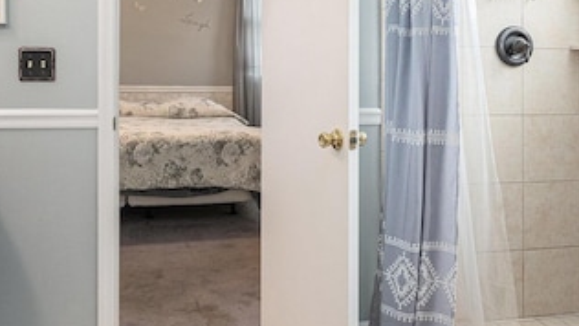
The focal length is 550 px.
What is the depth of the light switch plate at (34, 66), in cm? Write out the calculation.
Endpoints: (17, 64), (56, 64)
Physical size ≈ 14.7 cm
Size in pixels = 56 − 17 = 39 px
Distance from the camera = focal length × physical size ÷ size in pixels = 550 × 14.7 ÷ 39 = 207.3 cm
